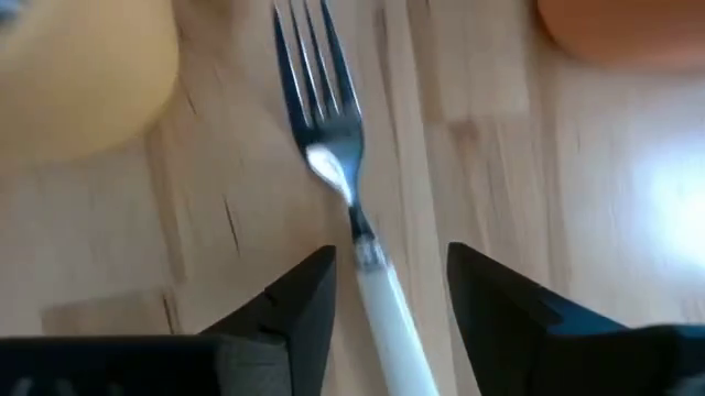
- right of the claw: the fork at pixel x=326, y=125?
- no
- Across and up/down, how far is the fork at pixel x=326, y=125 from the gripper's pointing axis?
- The gripper should go 22 mm to the left and 36 mm up.
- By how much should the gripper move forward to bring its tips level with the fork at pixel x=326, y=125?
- About 29 mm, forward only.
